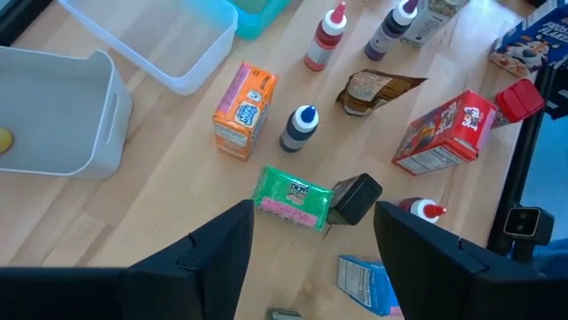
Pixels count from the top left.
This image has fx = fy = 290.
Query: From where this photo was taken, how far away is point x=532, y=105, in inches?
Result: Approximately 15.4 in
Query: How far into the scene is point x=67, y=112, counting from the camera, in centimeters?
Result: Approximately 36.1 cm
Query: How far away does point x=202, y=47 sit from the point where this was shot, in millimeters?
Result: Approximately 414 mm
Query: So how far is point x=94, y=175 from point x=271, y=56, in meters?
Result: Approximately 0.282 m
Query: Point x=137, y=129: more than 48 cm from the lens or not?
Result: No
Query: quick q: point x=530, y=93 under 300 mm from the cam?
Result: No
